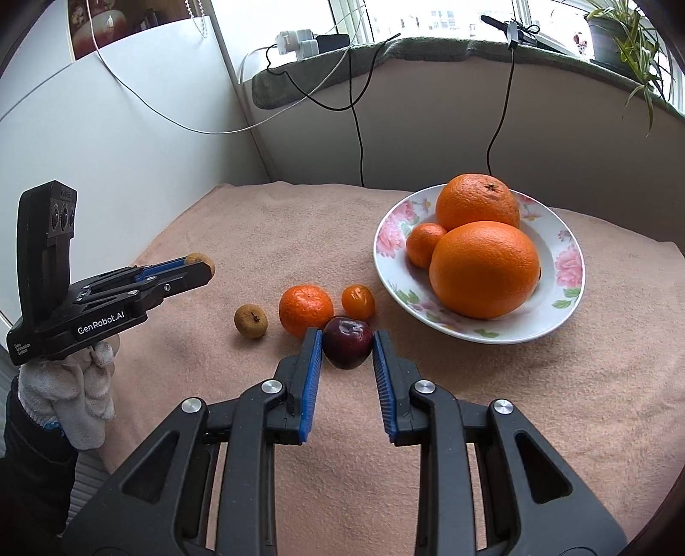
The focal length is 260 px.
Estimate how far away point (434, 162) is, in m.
0.393
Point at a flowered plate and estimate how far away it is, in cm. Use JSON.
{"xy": [381, 257], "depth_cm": 19.7}
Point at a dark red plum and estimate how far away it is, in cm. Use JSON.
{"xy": [347, 347], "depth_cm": 11.1}
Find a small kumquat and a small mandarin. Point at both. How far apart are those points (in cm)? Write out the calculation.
Small kumquat: at (358, 302), depth ≈ 18.8 cm
Small mandarin: at (424, 244), depth ≈ 18.8 cm
Gap across the image ≈ 6.5 cm
Depth gap = 18.8 − 18.8 = 0.0 cm
Distance = √(gap across the image² + depth gap²) = √(6.5² + 0.0²) = 6.5 cm
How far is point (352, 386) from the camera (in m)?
0.161
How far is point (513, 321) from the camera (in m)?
0.143
